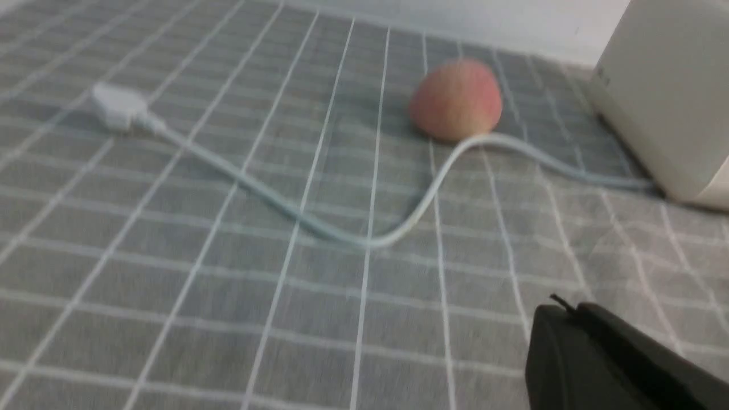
Operator: Tell me whether the spot at pixel 44,99 is closer to the camera than the spot at pixel 483,177.
Robot: yes
Operator: Which is further off, the spot at pixel 436,109 or the spot at pixel 77,173? Tell me briefly.
Robot: That would be the spot at pixel 436,109.
Operator: Find the distance between the spot at pixel 537,249 and the camera. Tell me briefly.
Robot: Looks like 0.368 m.
Operator: What's the z-distance of the plug @ 116,105 from the camera? Tell me briefly.
Robot: Its depth is about 0.345 m.
Operator: What is the distance between the camera and the spot at pixel 188,154? Tell me briefly.
Robot: Its depth is about 0.346 m.
Operator: Checking: how far is the spot at pixel 114,150 from my camera right now? Tell me briefly.
Robot: 0.329 m or so.
